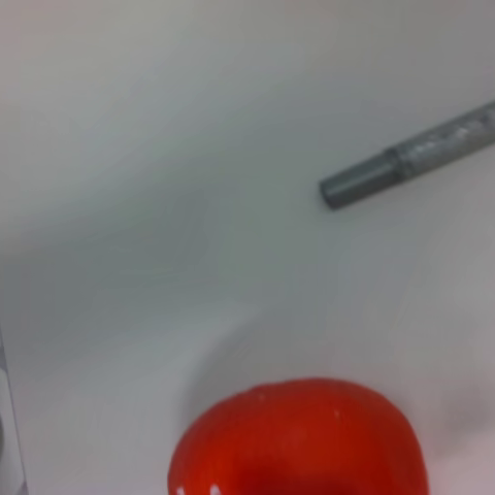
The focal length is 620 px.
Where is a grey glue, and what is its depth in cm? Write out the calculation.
Location: (444, 139)
Edge pixels: (431, 128), (446, 164)
Size in pixels = √((446 - 431)² + (164 - 128)²) = 39 px
Physical size ≈ 1.6 cm
Distance from the camera = focal length · physical size / size in pixels = 620 · 1.6 / 39 = 25.4 cm
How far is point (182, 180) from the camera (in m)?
0.281
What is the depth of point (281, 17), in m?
0.292
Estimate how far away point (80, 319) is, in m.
0.274
